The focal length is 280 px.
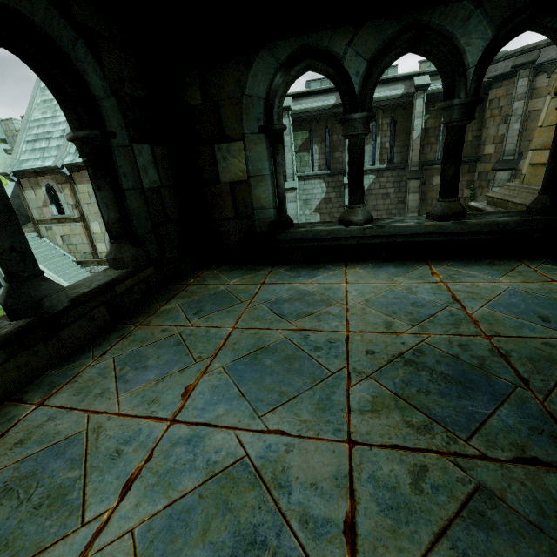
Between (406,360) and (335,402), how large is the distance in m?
0.54

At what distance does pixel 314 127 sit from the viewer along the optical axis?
55.2 ft

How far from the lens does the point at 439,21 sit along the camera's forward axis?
2404 mm

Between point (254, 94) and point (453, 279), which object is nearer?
point (453, 279)

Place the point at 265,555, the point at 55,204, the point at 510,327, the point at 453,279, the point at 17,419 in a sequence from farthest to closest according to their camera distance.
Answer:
the point at 55,204 > the point at 453,279 > the point at 510,327 > the point at 17,419 > the point at 265,555

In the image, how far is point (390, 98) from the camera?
15.3 metres

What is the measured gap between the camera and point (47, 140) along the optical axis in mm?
16734

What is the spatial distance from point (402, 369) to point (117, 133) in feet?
9.68

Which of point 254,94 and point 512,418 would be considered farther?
point 254,94

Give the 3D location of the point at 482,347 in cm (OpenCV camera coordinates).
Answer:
(124, 42, 169)

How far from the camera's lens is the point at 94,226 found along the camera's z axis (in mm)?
17234

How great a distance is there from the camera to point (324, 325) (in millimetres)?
2098

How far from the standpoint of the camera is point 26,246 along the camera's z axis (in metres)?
1.81

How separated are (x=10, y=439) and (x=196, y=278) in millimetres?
2135

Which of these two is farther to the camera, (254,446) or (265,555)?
(254,446)

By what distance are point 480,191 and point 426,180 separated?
2905mm

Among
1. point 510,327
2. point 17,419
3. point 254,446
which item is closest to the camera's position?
point 254,446

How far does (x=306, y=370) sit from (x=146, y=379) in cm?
99

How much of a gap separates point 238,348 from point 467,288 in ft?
6.61

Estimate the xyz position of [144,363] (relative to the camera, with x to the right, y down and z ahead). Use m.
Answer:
(-0.90, 0.57, 1.88)

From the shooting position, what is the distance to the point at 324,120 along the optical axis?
1658 cm

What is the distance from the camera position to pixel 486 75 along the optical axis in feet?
46.6

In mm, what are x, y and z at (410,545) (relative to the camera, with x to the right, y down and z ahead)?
(412, 833, 870)
